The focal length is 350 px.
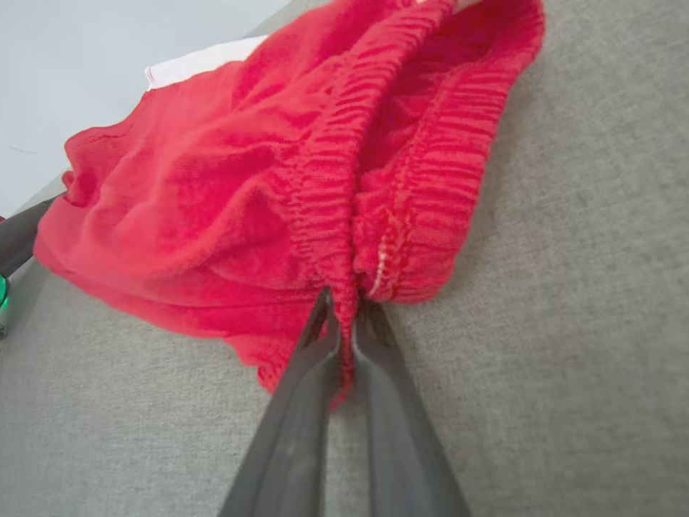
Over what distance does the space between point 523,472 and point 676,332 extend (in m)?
0.042

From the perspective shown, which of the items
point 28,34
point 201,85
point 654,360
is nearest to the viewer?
point 654,360

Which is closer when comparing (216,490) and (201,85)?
(216,490)

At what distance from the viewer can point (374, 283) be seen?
8.6cm

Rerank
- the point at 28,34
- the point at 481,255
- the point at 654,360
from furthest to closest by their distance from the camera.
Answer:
the point at 28,34 > the point at 481,255 > the point at 654,360

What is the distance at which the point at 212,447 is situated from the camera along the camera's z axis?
0.371 ft

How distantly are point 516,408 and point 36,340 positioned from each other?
25.2 centimetres

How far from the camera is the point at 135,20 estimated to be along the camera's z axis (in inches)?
16.50

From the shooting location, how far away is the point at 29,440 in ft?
0.560

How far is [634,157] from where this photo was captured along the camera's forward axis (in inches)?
3.22

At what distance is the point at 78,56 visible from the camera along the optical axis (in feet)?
1.497

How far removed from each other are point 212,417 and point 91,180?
0.581ft

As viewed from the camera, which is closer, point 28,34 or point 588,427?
point 588,427

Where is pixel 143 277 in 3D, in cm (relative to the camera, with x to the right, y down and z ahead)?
(-6.8, 0.6, 12.1)

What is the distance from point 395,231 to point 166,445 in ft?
0.362

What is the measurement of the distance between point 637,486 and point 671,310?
0.115 ft

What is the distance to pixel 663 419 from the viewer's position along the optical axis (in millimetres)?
63

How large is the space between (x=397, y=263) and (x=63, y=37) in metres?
0.581

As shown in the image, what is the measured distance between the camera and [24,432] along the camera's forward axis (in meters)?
0.176

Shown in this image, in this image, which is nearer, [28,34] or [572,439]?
[572,439]

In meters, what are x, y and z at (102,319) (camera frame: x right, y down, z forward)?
(-0.117, 0.030, 0.173)

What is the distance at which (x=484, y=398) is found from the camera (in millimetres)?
80

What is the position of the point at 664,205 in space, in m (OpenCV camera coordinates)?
(0.072, -0.012, 0.075)
